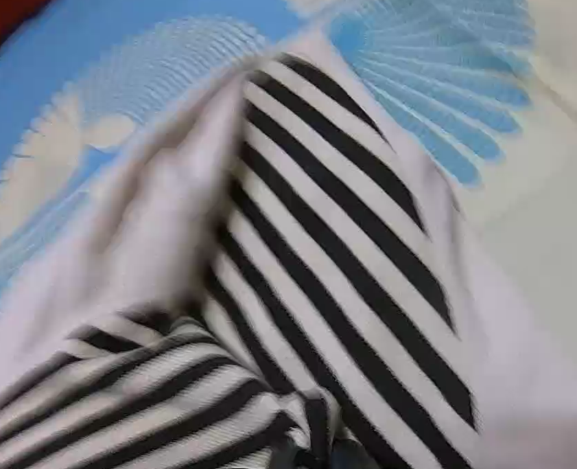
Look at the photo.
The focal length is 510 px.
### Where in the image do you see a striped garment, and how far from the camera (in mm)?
(320, 255), 194 mm

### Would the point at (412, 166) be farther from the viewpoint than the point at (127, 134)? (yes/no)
no

